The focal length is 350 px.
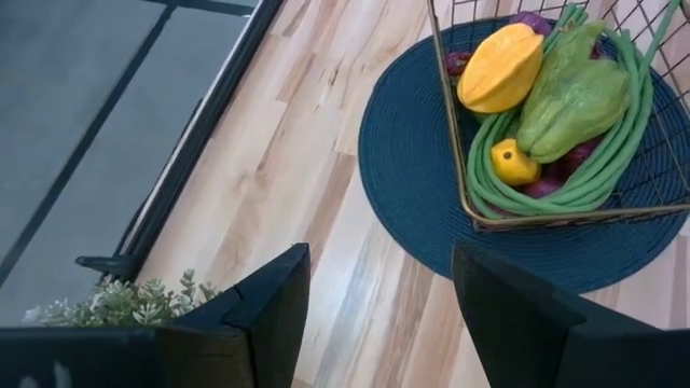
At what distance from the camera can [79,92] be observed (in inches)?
73.83

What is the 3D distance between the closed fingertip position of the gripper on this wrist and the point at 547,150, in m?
0.256

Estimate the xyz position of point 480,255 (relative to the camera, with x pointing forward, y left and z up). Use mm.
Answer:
(93, -35, -16)

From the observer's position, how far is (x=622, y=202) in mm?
379

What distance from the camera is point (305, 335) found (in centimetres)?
39.6

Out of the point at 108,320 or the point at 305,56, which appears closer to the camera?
the point at 108,320

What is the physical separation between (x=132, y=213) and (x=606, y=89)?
172.7cm

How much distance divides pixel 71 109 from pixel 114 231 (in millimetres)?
822

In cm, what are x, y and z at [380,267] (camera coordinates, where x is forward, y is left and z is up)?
(40.6, -3.7, -8.2)

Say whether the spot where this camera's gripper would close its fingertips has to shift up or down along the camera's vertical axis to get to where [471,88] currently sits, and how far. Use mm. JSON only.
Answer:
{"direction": "up", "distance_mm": 131}

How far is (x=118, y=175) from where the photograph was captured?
1630 mm

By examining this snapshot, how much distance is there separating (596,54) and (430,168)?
0.201 metres

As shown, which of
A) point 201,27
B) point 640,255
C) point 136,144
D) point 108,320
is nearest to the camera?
point 108,320

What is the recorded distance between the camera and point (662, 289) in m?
0.345

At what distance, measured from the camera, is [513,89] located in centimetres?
35.3

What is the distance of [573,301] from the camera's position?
0.068 m

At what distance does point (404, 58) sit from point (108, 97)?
6.258 ft

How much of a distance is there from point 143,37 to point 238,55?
5.944 feet

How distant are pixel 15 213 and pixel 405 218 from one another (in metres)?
2.090

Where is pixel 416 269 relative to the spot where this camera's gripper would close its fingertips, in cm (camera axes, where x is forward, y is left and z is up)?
(28.8, -6.8, -6.4)

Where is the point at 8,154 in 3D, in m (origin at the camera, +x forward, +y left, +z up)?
(1.813, 1.783, 0.224)

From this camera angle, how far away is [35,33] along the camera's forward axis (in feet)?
6.946

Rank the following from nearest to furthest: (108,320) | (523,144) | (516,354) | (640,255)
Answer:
(516,354) < (108,320) < (523,144) < (640,255)

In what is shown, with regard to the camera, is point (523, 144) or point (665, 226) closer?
point (523, 144)

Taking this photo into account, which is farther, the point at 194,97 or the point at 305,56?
the point at 194,97

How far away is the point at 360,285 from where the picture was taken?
404mm

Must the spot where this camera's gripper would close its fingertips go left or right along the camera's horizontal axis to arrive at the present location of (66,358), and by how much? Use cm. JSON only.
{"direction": "left", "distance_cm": 4.0}
